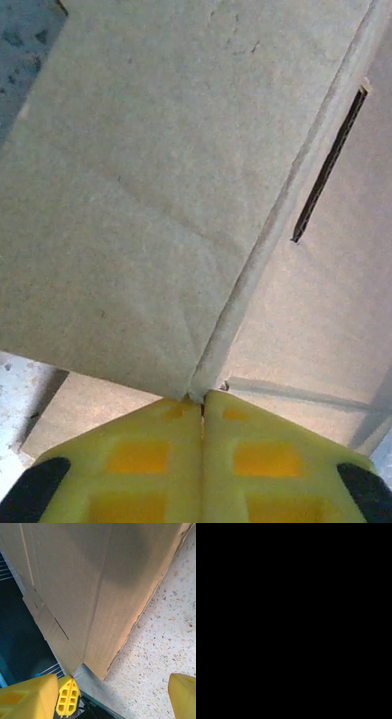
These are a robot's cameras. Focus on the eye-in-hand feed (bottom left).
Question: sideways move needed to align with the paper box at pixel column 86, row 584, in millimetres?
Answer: 32 mm to the left or so.

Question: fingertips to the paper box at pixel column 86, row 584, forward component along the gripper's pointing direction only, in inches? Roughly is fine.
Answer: Approximately 5 in.

